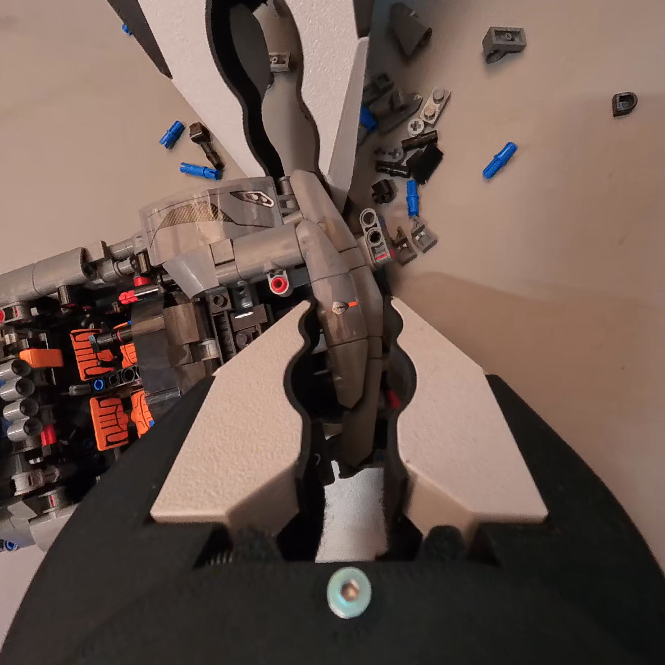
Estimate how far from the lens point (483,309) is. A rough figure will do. Approx. 0.16 metres
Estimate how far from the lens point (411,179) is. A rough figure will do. Approx. 0.17 metres
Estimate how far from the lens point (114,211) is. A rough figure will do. Approx. 0.22 metres
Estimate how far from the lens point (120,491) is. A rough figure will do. Approx. 0.07 metres
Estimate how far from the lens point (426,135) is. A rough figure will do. Approx. 0.16 metres
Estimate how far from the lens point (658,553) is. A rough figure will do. Approx. 0.13 metres
